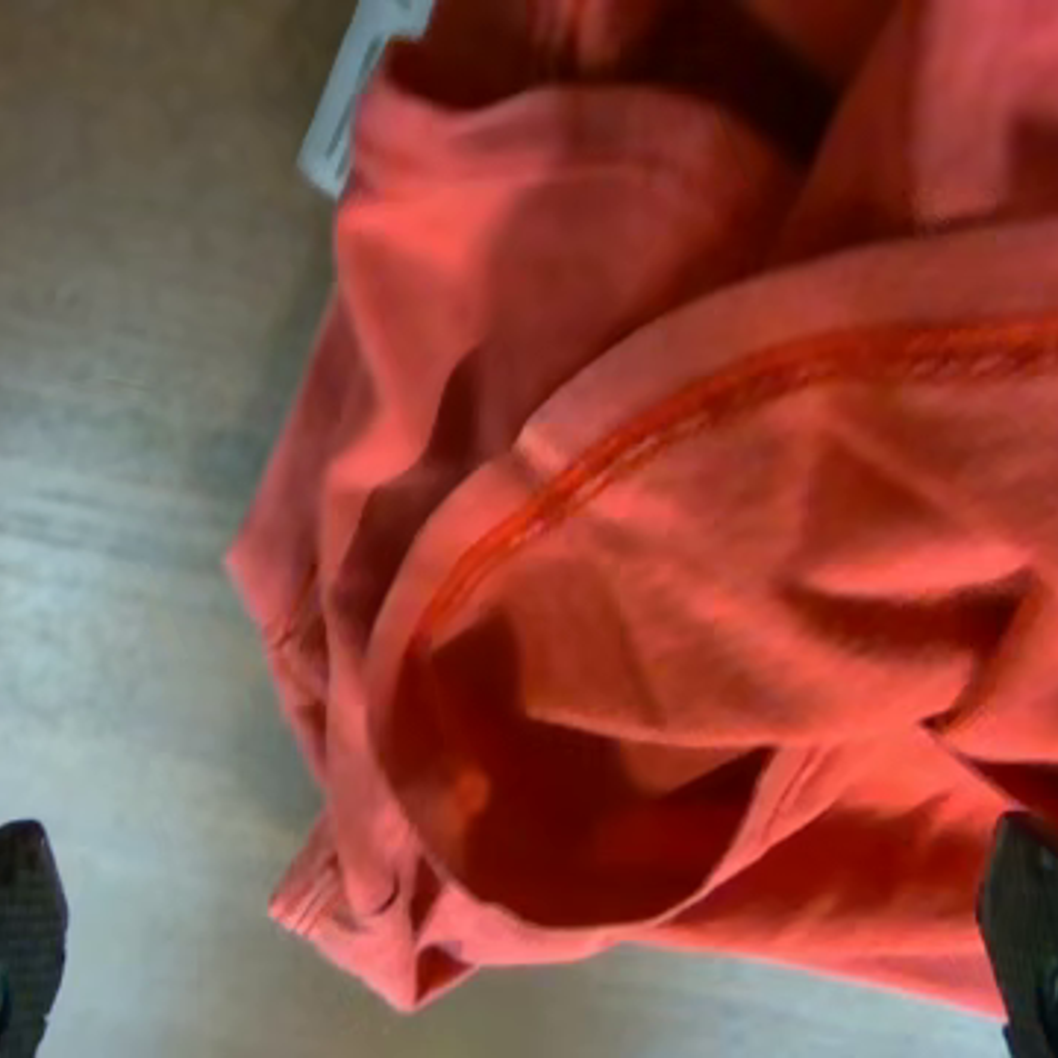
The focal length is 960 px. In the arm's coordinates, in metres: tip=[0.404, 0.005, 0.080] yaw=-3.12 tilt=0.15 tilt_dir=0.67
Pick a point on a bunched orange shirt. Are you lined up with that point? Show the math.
Bunched orange shirt: pixel (850, 442)
Where the gripper would land: (561, 611)
Gap right in the picture ≈ 0.033 m
Gap up in the picture ≈ 0.031 m
Picture right, in the arm's axes = (cos(yaw), sin(yaw)) = (cos(-3.12), sin(-3.12)) = (-1.000, -0.022)
Picture up, in the arm's axes = (-sin(yaw), cos(yaw)) = (0.022, -1.000)
Move = gap right × picture right + gap up × picture up = 0.033 × (-1.000, -0.022) + 0.031 × (0.022, -1.000) = (-0.032, -0.032) m
New position = tip + move = (0.404, 0.005) + (-0.032, -0.032) = (0.372, -0.027) m
Distance to move = √((-0.032)² + (-0.032)²) = 0.045 m
Lined up (within 0.02 m)? 0.045 ≥ 0.02, so no
